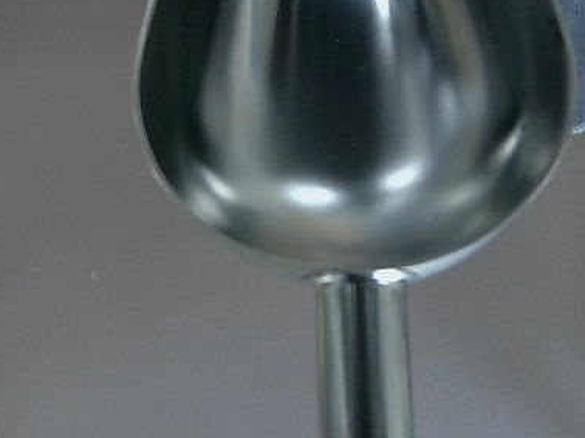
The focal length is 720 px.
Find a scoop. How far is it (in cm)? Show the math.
Position in the image: (355, 79)
Endpoints: (155, 167), (553, 164)
Size in pixels = sqrt((553 - 155)**2 + (167 - 164)**2) = 398 px
Real size ~ 8.1 cm
Depth = focal length * real size / size in pixels = 720 * 8.1 / 398 = 14.7 cm
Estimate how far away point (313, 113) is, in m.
0.14
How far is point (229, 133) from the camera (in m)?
0.14
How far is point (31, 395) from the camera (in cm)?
45.3
